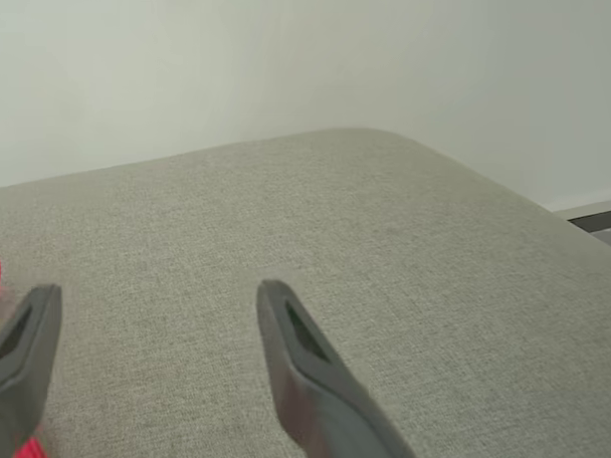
Prompt: From the surface at <283, 348>, how far is the surface at <226, 200>?
Response: Straight line: 29.7 cm.

Prompt: What's the camera depth reading for the surface at <435, 236>?
Response: Close to 35.1 cm.

Prompt: As seen in the photo, which lies farther from the camera: the surface at <226, 200> or the surface at <259, 399>?
Response: Looks like the surface at <226, 200>.

Prompt: Does the camera see the surface at <415, 435> from a shorter distance than the surface at <278, 295>? (yes/no)
Response: no

Prompt: What's nearer the camera in this picture, the surface at <420, 72> or the surface at <283, 348>?
Response: The surface at <283, 348>, I think.

